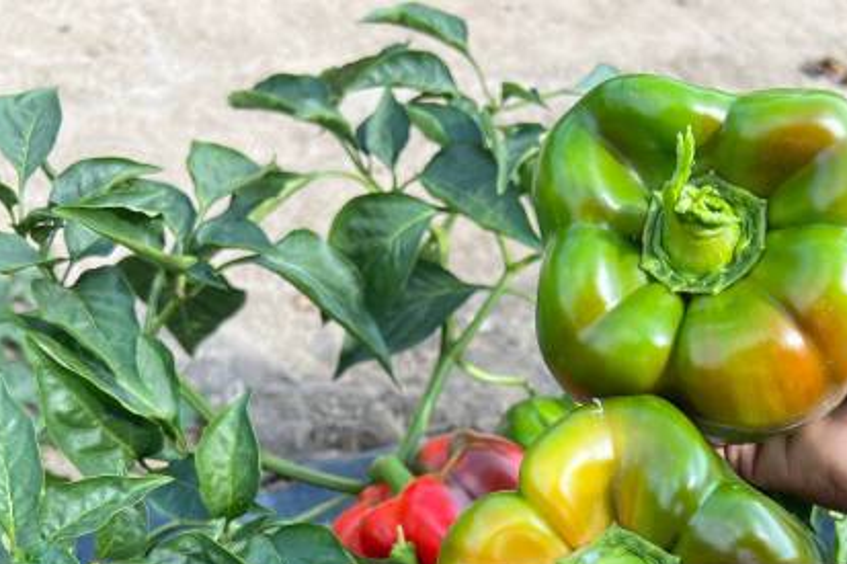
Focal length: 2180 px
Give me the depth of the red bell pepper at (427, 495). Depth: 65.6 centimetres.
